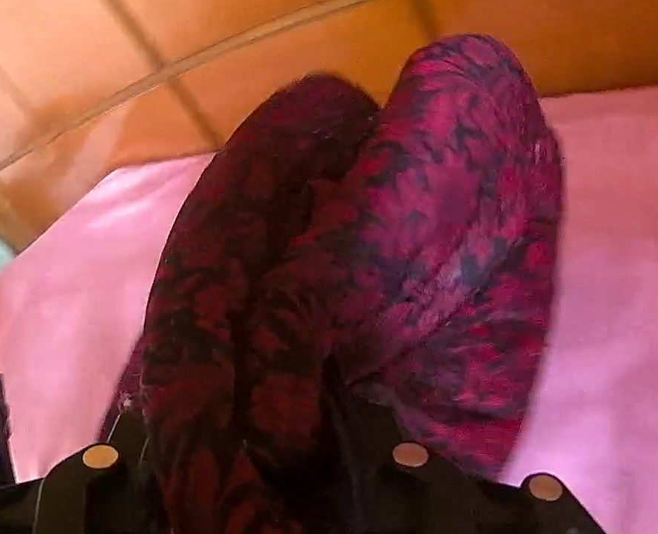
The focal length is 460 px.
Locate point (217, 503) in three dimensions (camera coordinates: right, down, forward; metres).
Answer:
(-0.019, 0.043, 0.074)

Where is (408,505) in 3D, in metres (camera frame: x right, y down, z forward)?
(0.016, 0.044, 0.076)

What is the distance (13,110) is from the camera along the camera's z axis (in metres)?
0.765

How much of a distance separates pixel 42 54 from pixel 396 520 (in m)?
0.870

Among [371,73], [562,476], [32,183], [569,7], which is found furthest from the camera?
[32,183]

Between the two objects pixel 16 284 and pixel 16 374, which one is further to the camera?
pixel 16 284

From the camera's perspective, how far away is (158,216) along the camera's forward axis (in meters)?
0.603

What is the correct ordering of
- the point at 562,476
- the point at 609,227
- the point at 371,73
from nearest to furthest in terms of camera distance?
1. the point at 562,476
2. the point at 609,227
3. the point at 371,73

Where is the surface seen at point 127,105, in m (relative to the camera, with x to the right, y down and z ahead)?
(-0.338, -0.279, 0.699)

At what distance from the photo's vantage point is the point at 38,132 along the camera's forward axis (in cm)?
80.3

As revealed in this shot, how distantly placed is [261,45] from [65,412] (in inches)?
20.56

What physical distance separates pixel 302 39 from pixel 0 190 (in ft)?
3.280

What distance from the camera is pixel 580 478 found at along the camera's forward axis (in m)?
0.211

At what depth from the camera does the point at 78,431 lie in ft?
1.271

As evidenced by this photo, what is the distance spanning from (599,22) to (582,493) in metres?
0.488

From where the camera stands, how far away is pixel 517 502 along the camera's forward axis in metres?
0.077

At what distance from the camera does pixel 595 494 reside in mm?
201

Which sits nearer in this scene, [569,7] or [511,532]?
[511,532]

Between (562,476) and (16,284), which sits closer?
(562,476)

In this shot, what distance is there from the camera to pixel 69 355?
0.479m

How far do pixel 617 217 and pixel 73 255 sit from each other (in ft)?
2.318

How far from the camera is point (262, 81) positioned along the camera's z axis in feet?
2.018

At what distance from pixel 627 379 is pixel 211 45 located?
62.2 centimetres
